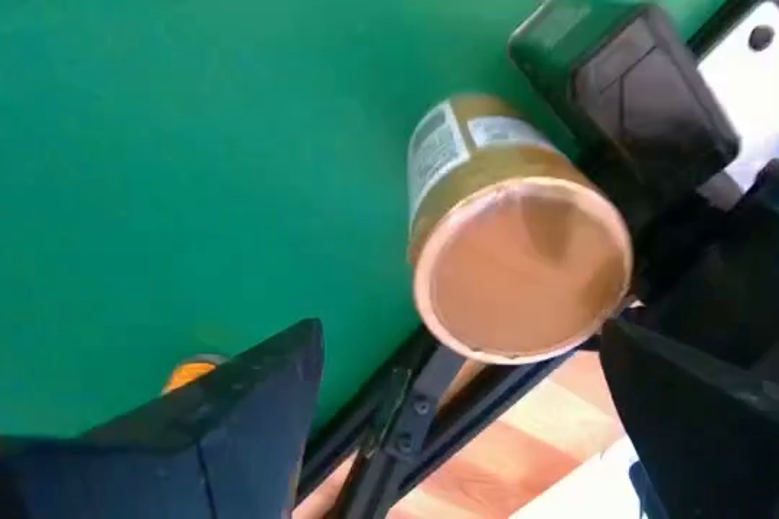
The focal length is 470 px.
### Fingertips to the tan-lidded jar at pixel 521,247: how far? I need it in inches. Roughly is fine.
1 in

